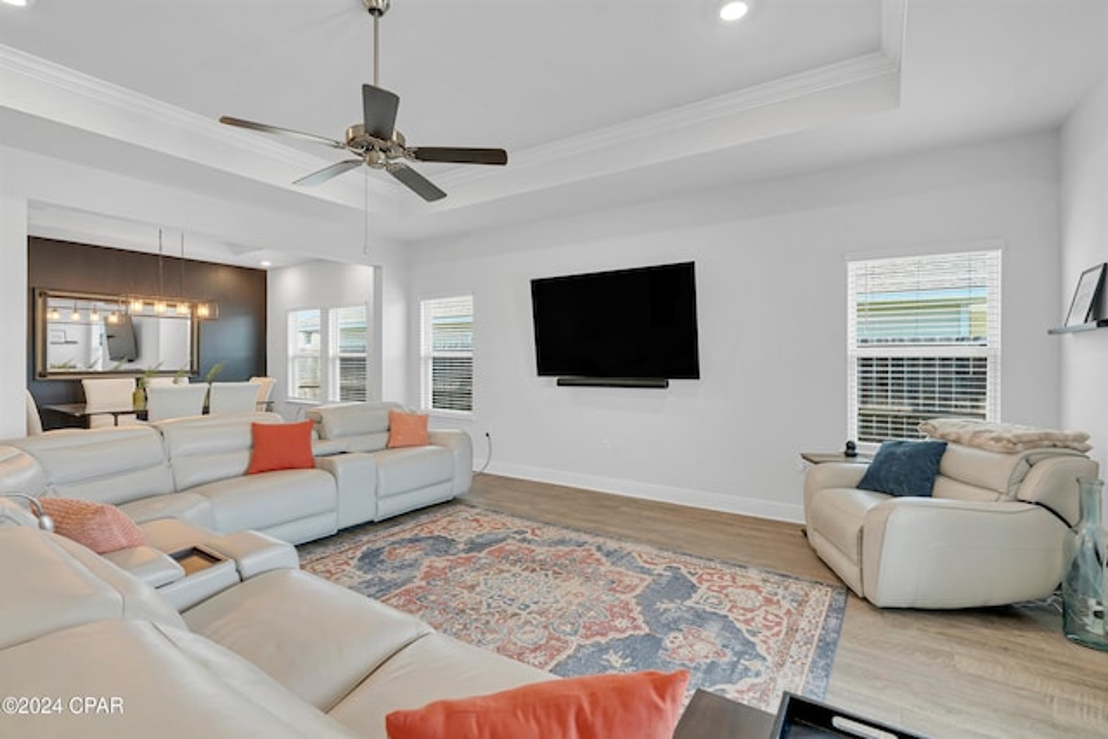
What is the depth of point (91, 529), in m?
1.971
